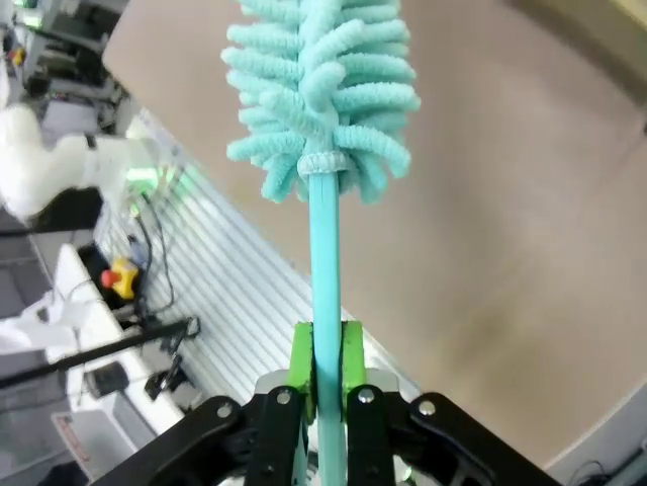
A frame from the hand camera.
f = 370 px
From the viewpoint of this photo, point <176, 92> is 23.0 inches away.
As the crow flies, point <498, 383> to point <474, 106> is 13.1 inches.
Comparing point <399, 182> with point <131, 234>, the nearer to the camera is point <399, 182>.
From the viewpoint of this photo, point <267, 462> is 3.0 inches away.
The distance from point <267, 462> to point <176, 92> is 25.9 inches.
